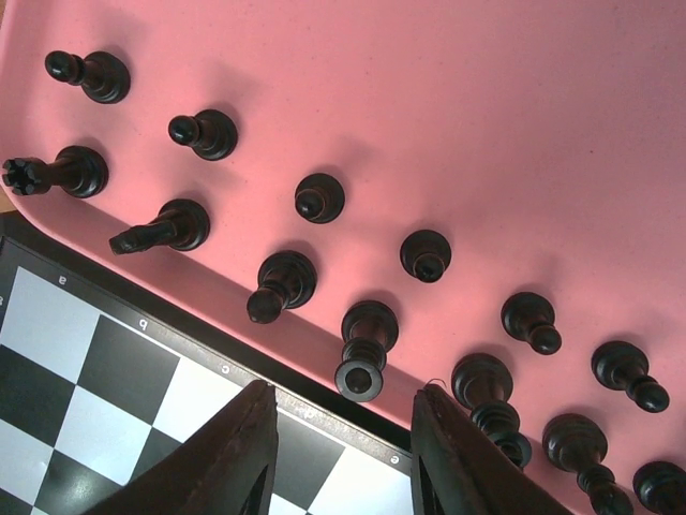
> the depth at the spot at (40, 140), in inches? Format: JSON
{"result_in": 5.6}
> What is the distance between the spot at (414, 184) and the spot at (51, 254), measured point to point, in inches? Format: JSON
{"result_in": 4.8}
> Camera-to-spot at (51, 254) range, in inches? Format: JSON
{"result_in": 5.5}
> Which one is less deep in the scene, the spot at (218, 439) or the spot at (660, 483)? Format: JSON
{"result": "spot at (218, 439)"}
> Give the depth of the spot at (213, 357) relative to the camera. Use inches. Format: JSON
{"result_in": 5.5}
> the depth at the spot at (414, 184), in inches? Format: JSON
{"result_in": 5.1}
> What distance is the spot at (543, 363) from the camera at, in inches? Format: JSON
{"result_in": 5.4}
